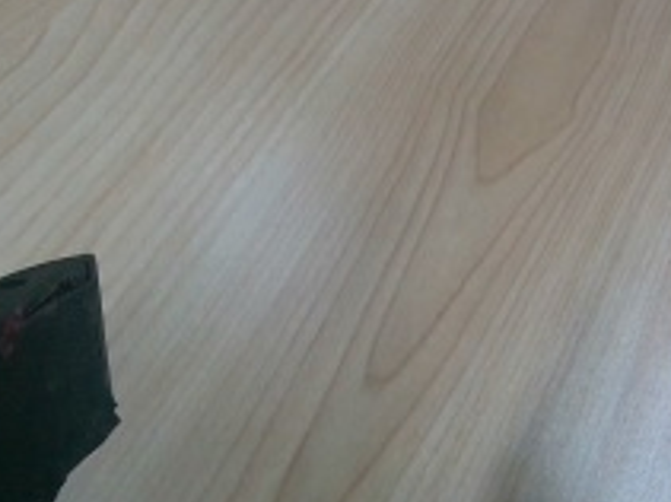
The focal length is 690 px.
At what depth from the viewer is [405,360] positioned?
0.146 metres

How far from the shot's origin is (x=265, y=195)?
0.169 metres

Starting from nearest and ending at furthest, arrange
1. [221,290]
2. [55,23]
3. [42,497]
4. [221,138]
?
1. [42,497]
2. [221,290]
3. [221,138]
4. [55,23]

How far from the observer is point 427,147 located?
17.5cm

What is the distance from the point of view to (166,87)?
0.615 feet

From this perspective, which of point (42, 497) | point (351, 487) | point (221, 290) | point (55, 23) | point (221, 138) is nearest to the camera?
point (42, 497)

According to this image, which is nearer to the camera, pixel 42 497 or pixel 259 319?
pixel 42 497

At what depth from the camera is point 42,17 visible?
20.2 centimetres

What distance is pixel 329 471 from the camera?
0.442 feet

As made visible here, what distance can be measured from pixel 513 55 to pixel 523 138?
0.030 meters

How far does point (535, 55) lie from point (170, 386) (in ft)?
0.429

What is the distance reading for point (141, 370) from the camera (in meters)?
0.147

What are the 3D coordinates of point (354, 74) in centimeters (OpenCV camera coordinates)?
(0.5, -4.8, 18.8)

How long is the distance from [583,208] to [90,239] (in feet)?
0.385

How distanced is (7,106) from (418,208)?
11.1cm

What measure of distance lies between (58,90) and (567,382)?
14.8 cm

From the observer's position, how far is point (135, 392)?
144 millimetres

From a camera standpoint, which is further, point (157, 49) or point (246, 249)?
point (157, 49)

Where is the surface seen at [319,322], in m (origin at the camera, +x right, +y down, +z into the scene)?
(-0.003, 0.016, 0.151)

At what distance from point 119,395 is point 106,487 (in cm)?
1.9

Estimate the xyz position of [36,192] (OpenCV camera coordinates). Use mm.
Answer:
(-72, -14, 171)

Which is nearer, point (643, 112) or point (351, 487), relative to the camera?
point (351, 487)

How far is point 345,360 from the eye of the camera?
0.147 meters
